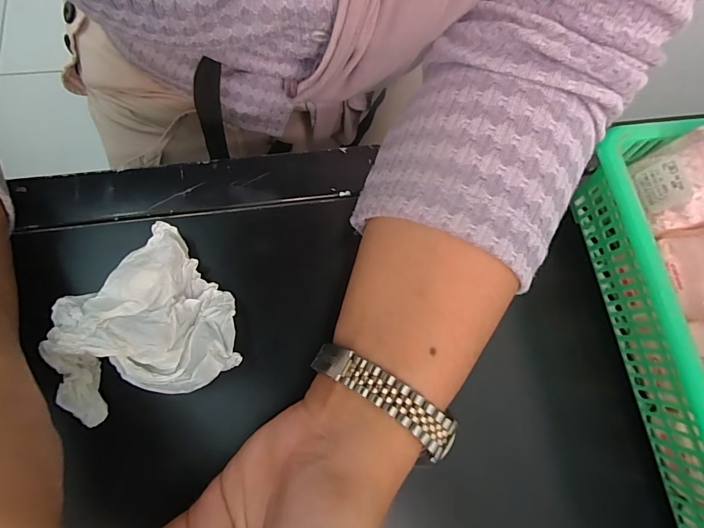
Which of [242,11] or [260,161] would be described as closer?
[242,11]

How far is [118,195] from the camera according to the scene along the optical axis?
21.8 cm

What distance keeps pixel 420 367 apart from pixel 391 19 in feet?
0.528

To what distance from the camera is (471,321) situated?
17.8 centimetres

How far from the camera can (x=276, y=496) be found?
16.0cm

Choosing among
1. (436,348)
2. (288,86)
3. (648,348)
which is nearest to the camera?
(436,348)

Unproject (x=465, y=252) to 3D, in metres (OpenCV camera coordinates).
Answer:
(0.047, -0.006, 0.179)

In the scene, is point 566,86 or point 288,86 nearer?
point 566,86

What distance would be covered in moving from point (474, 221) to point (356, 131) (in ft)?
0.736

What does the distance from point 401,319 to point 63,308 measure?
0.161 meters

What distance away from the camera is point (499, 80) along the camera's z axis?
0.190 meters

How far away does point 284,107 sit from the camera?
1.073ft

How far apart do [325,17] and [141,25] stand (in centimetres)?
8.8

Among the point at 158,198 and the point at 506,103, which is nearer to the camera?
the point at 506,103

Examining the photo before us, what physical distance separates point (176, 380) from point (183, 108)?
0.261 m

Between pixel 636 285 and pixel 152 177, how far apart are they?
264 mm

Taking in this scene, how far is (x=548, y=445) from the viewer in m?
0.286

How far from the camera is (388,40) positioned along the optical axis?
0.673 feet

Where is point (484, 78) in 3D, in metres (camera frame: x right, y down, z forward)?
(0.061, -0.088, 0.194)

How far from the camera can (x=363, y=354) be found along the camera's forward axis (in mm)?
175

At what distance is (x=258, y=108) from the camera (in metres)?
0.318

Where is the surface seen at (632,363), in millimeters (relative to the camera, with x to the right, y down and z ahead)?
(147, 52, 237)

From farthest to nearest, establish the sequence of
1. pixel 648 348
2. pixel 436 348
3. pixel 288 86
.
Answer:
1. pixel 288 86
2. pixel 648 348
3. pixel 436 348
